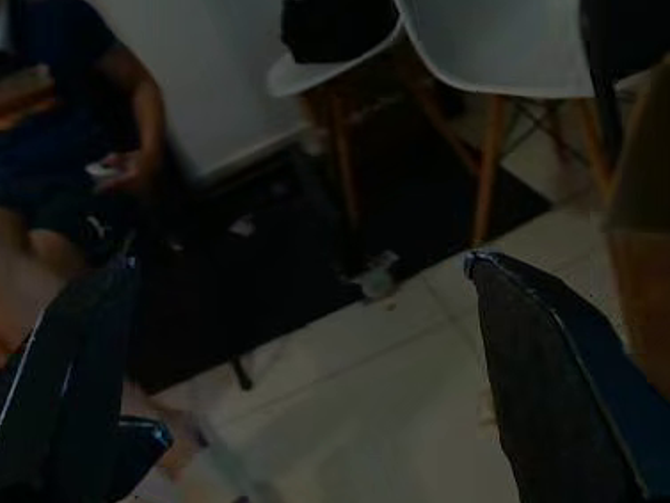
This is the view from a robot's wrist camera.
<question>I'm trying to figure out if the dark shirt at pixel (20, 103) or pixel (482, 279) is closer to the camera. Which?</question>
<answer>pixel (482, 279)</answer>
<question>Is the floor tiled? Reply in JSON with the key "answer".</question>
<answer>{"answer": "yes"}</answer>
<question>Which of these two is further from the camera: pixel (73, 295), pixel (96, 199)?</question>
<answer>pixel (96, 199)</answer>
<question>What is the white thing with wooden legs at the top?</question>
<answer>It is a chair with a white seat.</answer>
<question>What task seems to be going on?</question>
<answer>The open gripper may be about to pick up litter from the floor, though the task isn't certain.</answer>
